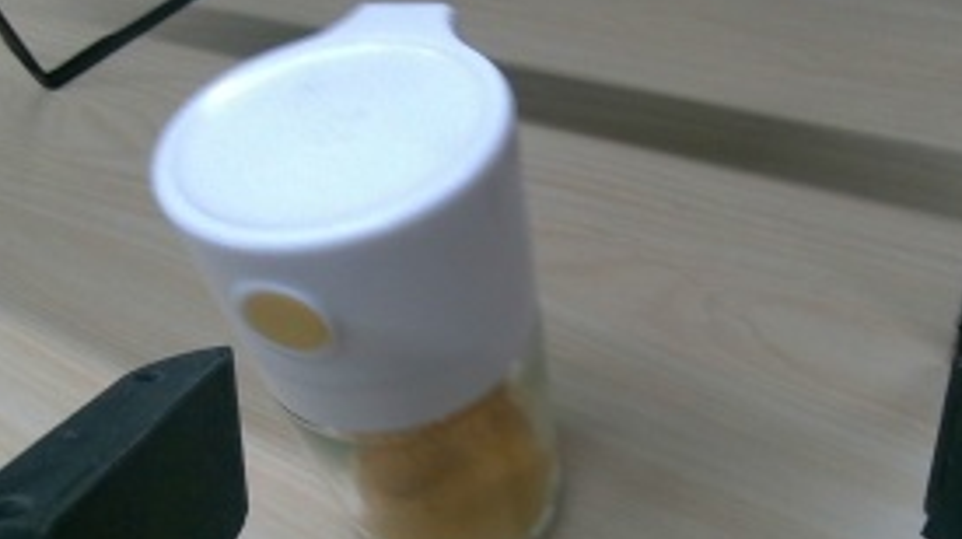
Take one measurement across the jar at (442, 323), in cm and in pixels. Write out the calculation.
True size ≈ 13.4 cm
Opposite edges: (276, 50), (554, 508)
Apparent size = √((554 − 276)² + (508 − 50)²) = 536 px
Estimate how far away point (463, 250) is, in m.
0.136
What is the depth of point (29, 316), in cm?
30.3
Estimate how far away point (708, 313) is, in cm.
26.4
